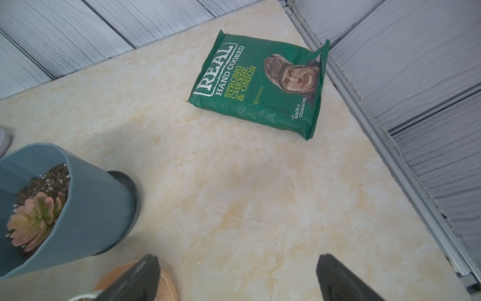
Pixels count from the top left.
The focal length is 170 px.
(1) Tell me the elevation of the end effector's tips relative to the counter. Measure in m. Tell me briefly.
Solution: To bring its tips level with the counter, the hand must descend 0.166 meters.
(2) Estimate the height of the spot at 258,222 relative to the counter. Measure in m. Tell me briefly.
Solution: Relative to the counter, the height of the spot at 258,222 is 0.000 meters.
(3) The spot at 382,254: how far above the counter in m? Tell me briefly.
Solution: Relative to the counter, the height of the spot at 382,254 is 0.000 meters.
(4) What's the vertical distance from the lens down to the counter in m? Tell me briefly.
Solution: The camera is 0.273 meters above the counter.
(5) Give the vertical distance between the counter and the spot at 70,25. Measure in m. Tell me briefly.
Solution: Measured up from the counter, the spot at 70,25 is at 0.073 meters.
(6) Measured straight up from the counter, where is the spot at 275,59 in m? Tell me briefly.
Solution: Measured up from the counter, the spot at 275,59 is at 0.021 meters.
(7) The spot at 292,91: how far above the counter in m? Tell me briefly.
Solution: Measured up from the counter, the spot at 292,91 is at 0.017 meters.
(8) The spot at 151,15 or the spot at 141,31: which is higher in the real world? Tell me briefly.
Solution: The one that's higher is the spot at 151,15.
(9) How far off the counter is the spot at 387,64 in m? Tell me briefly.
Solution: Relative to the counter, the height of the spot at 387,64 is 0.025 meters.
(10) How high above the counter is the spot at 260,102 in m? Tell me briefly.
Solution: The spot at 260,102 is 0.030 meters above the counter.
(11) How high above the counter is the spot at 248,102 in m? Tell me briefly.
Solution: Measured up from the counter, the spot at 248,102 is at 0.031 meters.
